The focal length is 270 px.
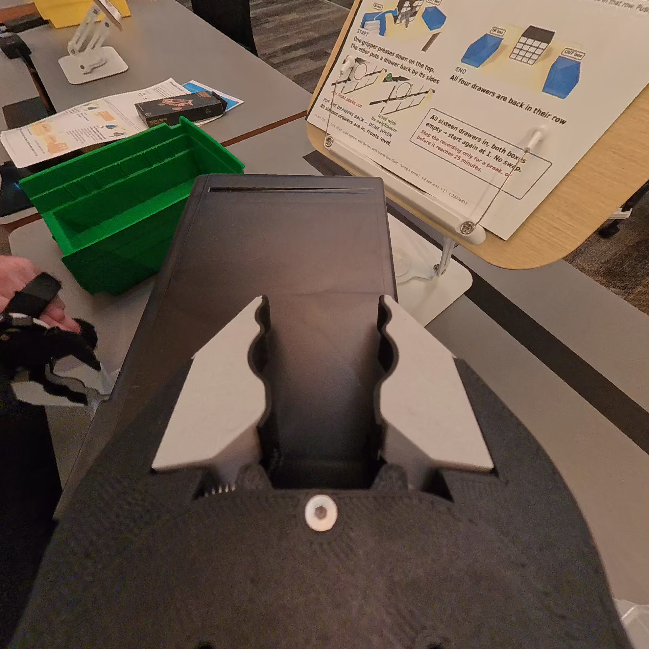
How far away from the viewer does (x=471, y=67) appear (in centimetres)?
25.1

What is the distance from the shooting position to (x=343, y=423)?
129 millimetres

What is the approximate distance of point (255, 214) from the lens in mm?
201

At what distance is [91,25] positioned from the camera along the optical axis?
83.0cm

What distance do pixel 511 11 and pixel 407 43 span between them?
91 mm

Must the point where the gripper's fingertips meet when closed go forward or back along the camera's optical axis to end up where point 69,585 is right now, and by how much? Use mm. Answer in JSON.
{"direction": "back", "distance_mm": 109}

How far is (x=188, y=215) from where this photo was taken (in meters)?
0.203

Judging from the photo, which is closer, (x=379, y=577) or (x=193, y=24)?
(x=379, y=577)

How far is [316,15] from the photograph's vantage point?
2911 millimetres

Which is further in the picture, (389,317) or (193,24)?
(193,24)

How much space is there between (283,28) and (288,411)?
13.264 feet

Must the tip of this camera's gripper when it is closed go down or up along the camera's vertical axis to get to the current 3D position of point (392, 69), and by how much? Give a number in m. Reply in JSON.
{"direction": "up", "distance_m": 0.256}

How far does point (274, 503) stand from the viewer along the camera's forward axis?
0.166ft

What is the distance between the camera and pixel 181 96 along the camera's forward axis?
2.223 feet

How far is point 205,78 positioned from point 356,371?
1040 millimetres

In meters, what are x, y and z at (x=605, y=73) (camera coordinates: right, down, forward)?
(0.212, -0.189, 0.205)

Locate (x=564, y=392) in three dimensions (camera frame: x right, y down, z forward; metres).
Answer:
(0.309, 0.087, 0.350)

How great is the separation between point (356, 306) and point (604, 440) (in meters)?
0.383

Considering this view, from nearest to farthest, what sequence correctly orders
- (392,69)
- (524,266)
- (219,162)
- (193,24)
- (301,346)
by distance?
(301,346) < (524,266) < (392,69) < (219,162) < (193,24)

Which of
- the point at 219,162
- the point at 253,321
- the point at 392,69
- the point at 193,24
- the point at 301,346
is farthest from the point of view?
the point at 193,24

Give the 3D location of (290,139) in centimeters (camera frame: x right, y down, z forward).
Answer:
(-8.0, -43.3, 63.8)

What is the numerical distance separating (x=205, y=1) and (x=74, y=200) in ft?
4.538

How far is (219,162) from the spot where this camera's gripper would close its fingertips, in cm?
46.9

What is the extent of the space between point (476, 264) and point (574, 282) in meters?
0.148

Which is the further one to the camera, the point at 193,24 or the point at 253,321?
the point at 193,24

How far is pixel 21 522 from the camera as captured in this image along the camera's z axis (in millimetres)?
307

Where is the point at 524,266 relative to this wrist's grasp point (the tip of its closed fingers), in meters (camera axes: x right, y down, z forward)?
(0.180, -0.037, 0.093)
